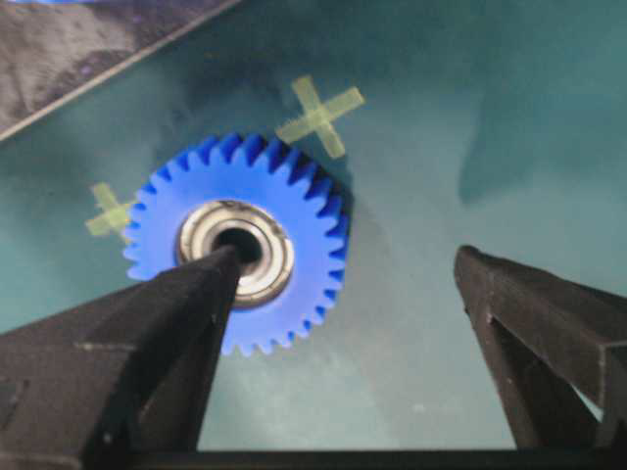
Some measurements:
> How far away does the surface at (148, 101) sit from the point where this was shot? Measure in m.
Around 0.181 m
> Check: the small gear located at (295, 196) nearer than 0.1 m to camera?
Nope
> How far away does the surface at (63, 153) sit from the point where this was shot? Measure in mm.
Around 190 mm
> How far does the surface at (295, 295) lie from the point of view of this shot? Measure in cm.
Around 17.8 cm
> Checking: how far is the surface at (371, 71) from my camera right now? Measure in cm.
Around 17.3 cm
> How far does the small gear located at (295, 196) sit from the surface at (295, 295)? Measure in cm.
Around 2.9 cm
